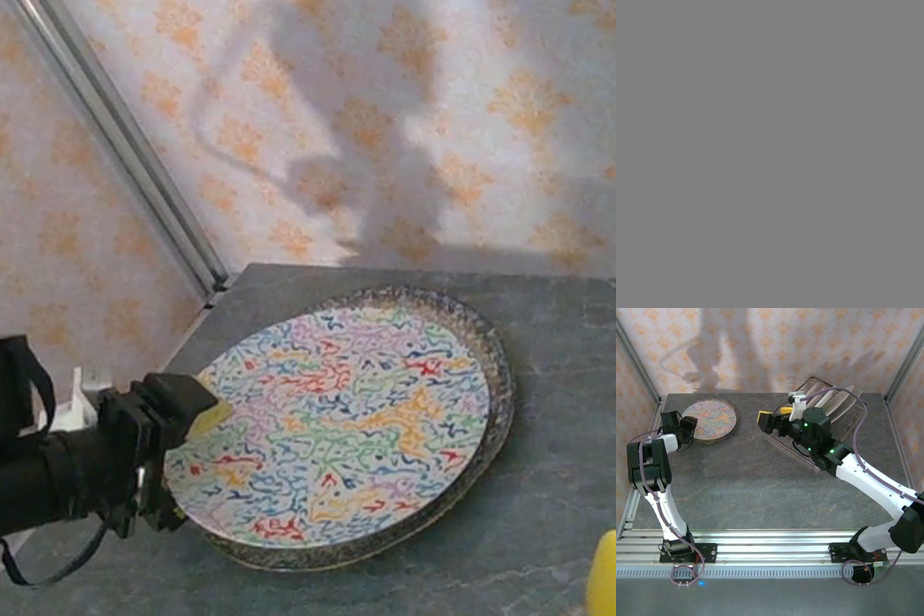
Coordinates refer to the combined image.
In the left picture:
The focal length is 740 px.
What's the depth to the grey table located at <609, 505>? 46.0 cm
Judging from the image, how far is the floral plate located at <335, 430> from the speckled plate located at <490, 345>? 13.3 cm
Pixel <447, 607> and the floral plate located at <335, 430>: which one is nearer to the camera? Pixel <447, 607>
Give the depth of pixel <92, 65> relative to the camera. 72.2 cm
